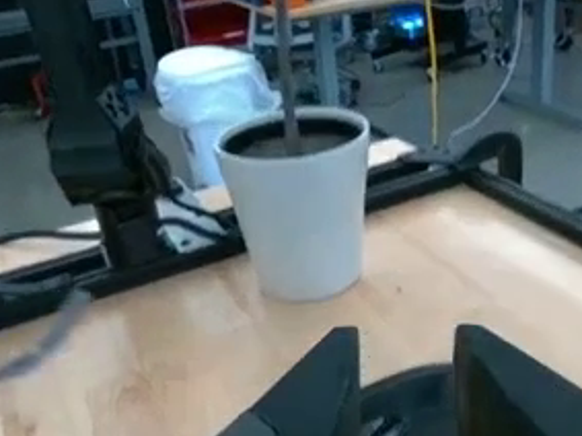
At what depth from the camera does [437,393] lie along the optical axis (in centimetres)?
42.2

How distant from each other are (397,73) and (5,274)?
12.172 ft

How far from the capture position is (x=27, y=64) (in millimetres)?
4021

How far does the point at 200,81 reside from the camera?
2.354 meters

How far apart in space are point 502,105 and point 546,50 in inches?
14.25

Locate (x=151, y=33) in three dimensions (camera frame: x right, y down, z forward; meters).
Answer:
(-0.788, -1.048, 3.882)

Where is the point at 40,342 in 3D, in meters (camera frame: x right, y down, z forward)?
(-0.207, 0.104, 0.563)

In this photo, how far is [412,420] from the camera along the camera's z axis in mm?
417

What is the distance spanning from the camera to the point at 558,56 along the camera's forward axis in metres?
4.018

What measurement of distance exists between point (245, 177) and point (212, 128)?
197.4 centimetres

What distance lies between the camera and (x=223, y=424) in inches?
17.44

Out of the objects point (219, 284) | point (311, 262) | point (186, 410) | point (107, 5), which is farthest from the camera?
point (107, 5)

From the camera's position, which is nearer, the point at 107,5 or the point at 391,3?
the point at 391,3

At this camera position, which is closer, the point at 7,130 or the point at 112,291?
the point at 112,291

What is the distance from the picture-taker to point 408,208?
0.692 metres

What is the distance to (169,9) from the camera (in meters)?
3.797

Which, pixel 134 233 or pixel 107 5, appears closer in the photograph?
pixel 134 233

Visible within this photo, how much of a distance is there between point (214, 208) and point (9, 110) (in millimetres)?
3767

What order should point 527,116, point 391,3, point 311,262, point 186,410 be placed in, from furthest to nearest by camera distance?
point 527,116
point 391,3
point 311,262
point 186,410

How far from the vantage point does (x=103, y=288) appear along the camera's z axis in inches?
24.18

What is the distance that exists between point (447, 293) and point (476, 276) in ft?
0.117

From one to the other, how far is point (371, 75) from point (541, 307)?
3.745m

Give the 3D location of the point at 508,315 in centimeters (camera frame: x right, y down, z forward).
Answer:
(17.0, 7.6, 50.3)
